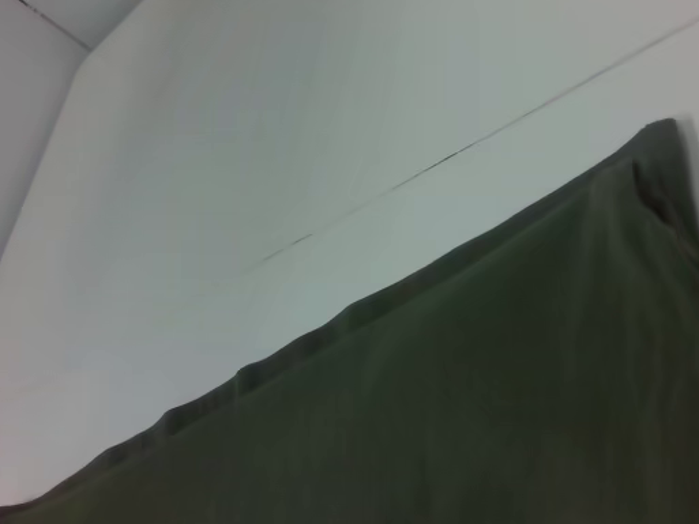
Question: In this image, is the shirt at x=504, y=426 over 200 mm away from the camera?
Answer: yes

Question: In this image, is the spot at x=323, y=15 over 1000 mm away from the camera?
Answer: no

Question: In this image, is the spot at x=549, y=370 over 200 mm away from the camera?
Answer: yes

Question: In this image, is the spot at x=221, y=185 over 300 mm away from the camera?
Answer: yes

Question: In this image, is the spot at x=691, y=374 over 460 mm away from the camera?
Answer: no

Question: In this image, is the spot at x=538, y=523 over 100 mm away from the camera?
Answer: yes

